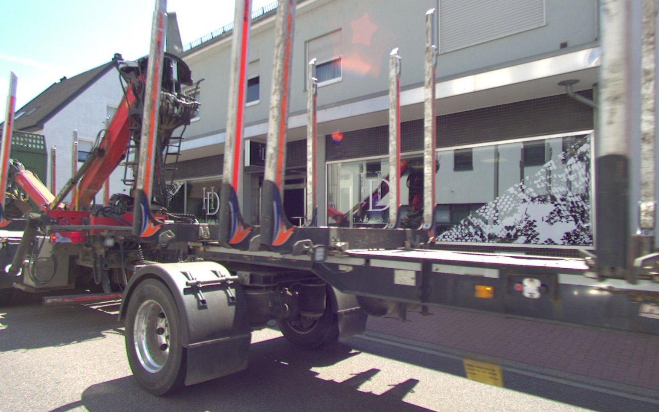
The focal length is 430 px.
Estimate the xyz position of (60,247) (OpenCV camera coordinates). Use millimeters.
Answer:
(-3551, 532, 5488)

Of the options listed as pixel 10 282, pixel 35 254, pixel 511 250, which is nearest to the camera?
pixel 511 250

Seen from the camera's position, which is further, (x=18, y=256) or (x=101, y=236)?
(x=18, y=256)

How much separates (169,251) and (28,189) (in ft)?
20.0

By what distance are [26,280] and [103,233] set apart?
222 cm

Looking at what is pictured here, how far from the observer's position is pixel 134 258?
548cm

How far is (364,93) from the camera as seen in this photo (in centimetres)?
234

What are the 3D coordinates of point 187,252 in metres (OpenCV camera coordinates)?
(-2.22, 0.70, 6.56)

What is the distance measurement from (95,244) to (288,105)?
352 cm

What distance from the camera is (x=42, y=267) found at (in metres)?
5.82

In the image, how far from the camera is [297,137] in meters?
2.60

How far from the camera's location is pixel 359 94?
2332 millimetres

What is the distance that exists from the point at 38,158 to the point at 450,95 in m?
11.5

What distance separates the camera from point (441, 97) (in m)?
4.44

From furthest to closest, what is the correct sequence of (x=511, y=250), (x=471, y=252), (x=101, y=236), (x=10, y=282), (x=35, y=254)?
1. (x=10, y=282)
2. (x=35, y=254)
3. (x=101, y=236)
4. (x=511, y=250)
5. (x=471, y=252)

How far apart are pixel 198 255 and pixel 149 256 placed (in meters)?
1.12

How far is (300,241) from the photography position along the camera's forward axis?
442 centimetres

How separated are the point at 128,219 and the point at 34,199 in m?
5.87

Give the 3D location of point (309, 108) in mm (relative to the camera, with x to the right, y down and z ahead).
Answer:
(-122, -579, 2606)

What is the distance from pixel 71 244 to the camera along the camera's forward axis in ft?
18.0

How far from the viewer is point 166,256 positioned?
18.9 feet

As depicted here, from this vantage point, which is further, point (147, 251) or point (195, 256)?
point (195, 256)
